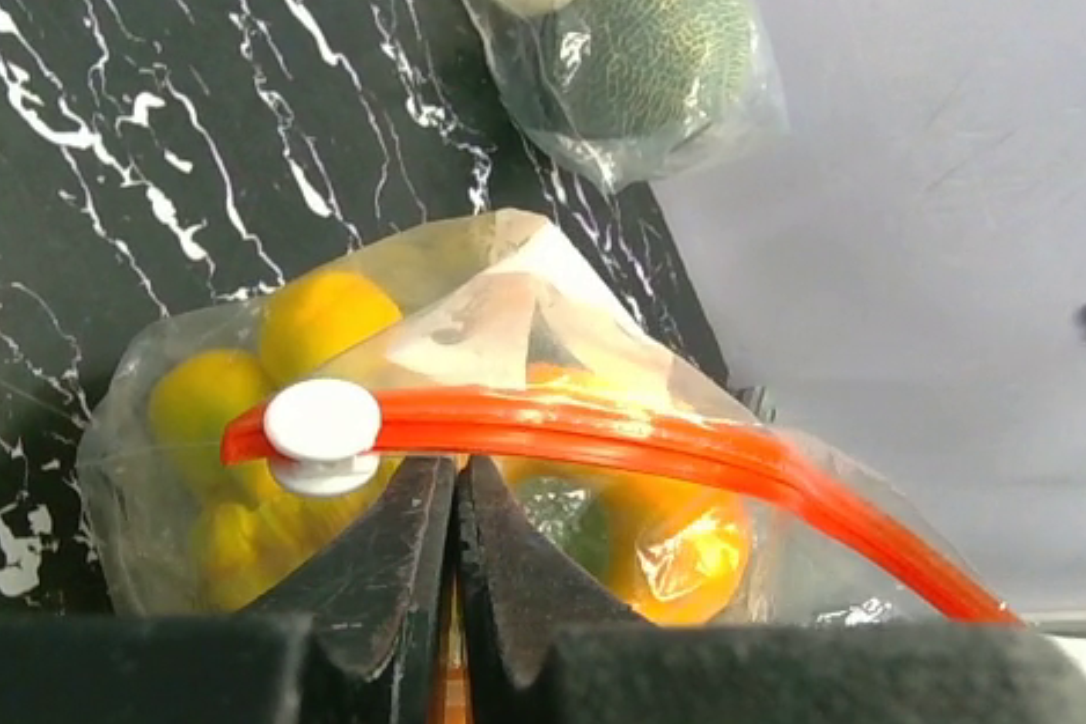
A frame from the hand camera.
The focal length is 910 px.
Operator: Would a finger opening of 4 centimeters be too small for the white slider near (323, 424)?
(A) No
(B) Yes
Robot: A
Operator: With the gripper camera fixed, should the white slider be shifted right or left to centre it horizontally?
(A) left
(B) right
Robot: B
